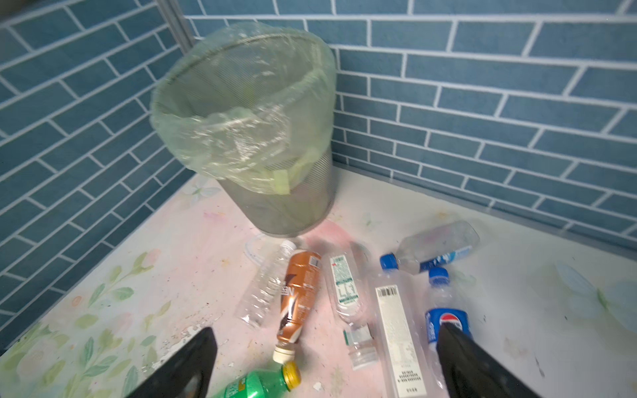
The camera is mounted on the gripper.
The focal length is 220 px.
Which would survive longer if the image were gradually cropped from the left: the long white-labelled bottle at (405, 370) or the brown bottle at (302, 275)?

the long white-labelled bottle

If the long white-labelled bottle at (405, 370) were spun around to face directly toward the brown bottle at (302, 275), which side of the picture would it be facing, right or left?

left

